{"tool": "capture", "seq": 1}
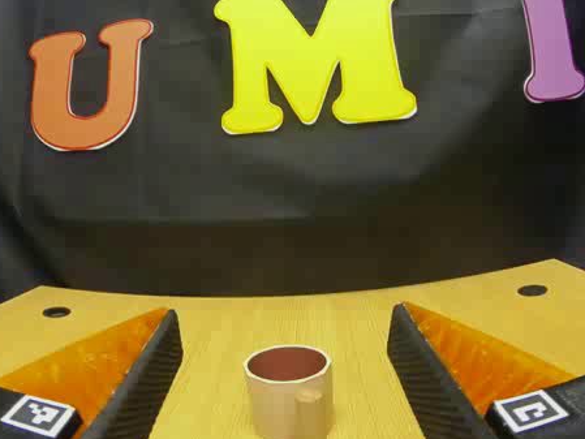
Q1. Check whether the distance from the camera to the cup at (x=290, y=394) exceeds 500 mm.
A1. no

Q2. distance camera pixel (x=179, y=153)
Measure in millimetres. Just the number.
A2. 724

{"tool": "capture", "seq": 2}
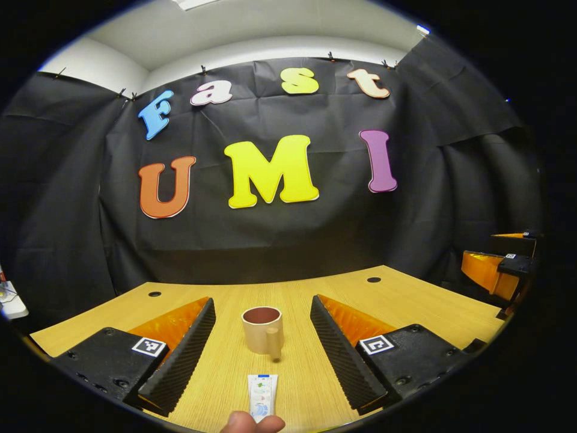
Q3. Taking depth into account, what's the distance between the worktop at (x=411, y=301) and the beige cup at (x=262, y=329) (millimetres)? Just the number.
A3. 401

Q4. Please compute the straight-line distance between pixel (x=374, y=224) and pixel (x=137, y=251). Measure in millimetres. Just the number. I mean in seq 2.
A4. 1023

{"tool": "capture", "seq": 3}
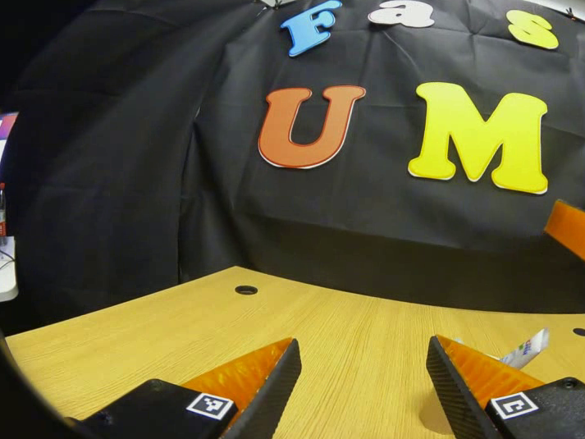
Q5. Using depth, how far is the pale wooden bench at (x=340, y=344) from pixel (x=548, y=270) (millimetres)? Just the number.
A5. 554

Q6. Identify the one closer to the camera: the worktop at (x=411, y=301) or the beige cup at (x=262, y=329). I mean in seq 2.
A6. beige cup

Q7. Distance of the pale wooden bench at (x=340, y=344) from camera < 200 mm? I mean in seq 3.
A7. no

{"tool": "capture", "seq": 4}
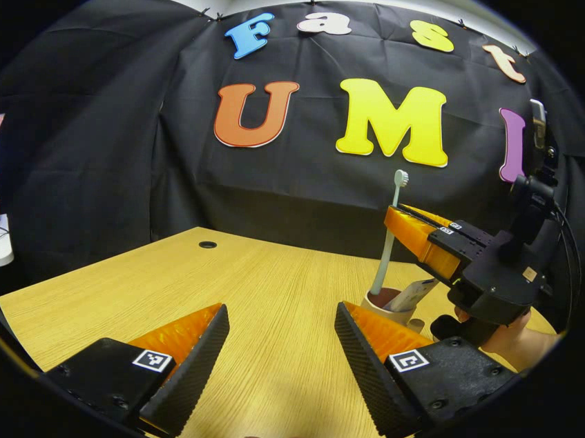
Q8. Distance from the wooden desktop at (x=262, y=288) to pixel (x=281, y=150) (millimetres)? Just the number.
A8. 465

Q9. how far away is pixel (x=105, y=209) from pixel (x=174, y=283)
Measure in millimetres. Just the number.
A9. 429

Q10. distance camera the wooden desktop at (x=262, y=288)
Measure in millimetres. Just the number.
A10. 400

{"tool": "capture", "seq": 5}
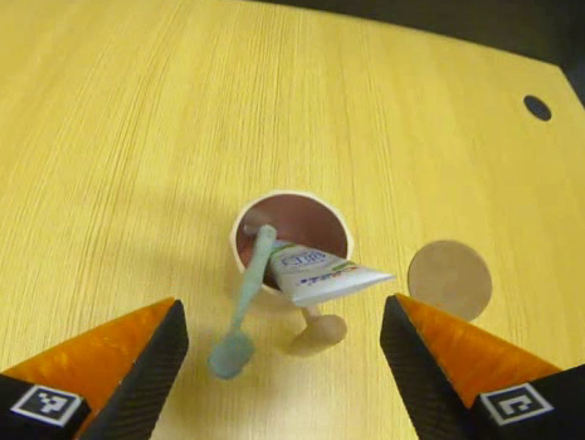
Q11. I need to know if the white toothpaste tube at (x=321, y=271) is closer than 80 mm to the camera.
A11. no

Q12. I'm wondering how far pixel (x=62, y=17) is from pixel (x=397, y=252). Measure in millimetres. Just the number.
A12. 516

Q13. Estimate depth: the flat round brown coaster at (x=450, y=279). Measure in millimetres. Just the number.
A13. 348

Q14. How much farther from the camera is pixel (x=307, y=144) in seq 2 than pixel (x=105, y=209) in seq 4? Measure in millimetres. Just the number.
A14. 234

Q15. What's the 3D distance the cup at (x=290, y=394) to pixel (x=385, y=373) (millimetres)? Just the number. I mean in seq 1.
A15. 180

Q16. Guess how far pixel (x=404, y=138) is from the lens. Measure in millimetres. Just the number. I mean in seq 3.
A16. 565

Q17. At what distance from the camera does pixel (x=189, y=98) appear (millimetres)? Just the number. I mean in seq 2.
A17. 704

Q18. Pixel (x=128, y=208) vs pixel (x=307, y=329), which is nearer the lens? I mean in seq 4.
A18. pixel (x=307, y=329)

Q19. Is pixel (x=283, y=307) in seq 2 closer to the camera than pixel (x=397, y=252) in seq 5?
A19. no

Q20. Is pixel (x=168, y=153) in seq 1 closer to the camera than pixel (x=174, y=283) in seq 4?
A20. no

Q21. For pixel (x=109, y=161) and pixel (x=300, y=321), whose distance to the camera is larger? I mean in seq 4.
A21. pixel (x=109, y=161)

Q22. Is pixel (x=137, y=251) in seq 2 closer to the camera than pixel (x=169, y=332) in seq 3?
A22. no

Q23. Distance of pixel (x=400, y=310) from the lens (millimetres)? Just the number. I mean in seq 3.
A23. 492

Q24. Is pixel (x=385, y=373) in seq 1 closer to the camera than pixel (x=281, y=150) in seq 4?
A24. yes

